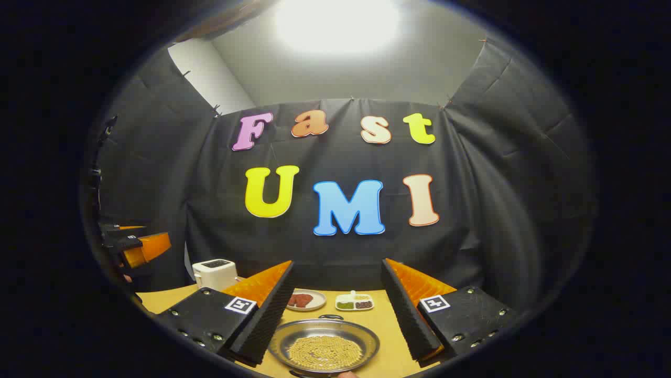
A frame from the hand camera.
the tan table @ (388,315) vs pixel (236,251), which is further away pixel (236,251)
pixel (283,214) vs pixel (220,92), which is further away pixel (220,92)
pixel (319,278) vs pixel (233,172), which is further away pixel (233,172)
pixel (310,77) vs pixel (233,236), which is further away pixel (310,77)
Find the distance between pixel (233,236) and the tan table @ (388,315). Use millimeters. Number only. 901
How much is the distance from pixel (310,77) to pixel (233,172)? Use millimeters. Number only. 1759
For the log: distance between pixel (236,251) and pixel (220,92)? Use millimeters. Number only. 2113
